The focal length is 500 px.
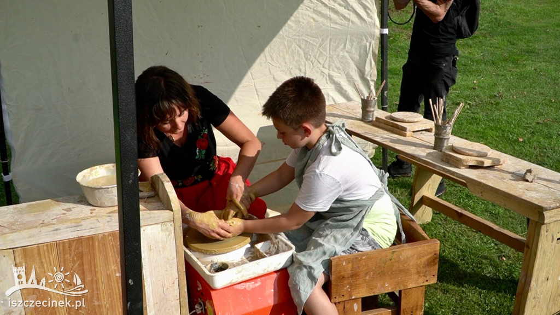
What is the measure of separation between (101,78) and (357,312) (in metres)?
2.04

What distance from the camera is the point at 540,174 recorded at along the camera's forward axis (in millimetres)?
2355

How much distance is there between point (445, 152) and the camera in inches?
98.9

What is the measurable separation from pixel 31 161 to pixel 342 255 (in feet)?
6.56

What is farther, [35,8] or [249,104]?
[249,104]

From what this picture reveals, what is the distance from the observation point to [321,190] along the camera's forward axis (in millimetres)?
2084

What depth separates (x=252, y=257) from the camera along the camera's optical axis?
2193 millimetres

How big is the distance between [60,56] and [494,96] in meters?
5.75

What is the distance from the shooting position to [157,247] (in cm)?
183

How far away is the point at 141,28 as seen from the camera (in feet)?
10.4

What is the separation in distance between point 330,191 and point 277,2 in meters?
1.88

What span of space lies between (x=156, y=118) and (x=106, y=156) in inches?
42.7

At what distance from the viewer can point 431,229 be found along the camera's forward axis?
3551 millimetres

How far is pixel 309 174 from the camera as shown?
2123 mm

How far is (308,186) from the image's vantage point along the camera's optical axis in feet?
6.91

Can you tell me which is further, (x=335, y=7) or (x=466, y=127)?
(x=466, y=127)

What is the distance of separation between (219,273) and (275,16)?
2202mm

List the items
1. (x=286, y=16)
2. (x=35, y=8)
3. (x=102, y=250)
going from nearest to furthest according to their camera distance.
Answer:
(x=102, y=250), (x=35, y=8), (x=286, y=16)

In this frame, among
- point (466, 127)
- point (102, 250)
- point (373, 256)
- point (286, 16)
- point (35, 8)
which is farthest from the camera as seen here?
point (466, 127)

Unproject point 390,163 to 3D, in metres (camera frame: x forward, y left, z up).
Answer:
(4.76, -1.04, -0.06)

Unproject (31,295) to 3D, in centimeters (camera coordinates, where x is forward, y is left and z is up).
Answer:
(170, 84, -46)

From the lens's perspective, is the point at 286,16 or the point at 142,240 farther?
the point at 286,16

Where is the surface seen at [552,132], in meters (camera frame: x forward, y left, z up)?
(5.46, -2.96, 0.28)
